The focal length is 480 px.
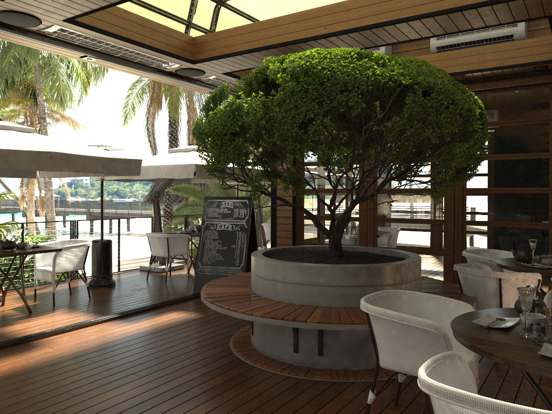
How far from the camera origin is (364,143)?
513 cm

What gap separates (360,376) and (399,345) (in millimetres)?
1141

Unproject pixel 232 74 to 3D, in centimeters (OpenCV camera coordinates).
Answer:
(-58, -162, 626)

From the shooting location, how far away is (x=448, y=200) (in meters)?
6.77

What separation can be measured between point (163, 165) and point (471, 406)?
6384 mm

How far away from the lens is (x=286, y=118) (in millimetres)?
3265

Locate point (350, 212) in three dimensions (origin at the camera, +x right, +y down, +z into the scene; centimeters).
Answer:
(67, 13, 430)

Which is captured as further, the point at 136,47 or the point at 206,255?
the point at 206,255

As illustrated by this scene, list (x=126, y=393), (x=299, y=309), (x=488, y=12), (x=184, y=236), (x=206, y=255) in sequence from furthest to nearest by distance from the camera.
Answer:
(x=184, y=236), (x=206, y=255), (x=488, y=12), (x=299, y=309), (x=126, y=393)

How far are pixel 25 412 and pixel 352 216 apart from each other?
17.8ft

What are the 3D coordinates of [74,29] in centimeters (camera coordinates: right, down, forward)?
(-191, -159, 453)

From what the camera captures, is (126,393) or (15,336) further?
(15,336)

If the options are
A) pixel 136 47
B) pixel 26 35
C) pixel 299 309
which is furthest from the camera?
pixel 136 47

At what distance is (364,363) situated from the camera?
3.85m

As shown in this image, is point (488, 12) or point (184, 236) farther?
point (184, 236)

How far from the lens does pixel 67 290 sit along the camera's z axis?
278 inches

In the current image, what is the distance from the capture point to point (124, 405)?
3.22 metres

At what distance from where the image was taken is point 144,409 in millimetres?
3148

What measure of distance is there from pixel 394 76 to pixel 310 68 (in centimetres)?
58

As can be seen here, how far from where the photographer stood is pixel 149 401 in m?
3.27

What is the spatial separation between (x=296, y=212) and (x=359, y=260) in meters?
3.86

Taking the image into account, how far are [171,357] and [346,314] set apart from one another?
164 centimetres

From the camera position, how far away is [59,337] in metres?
4.74
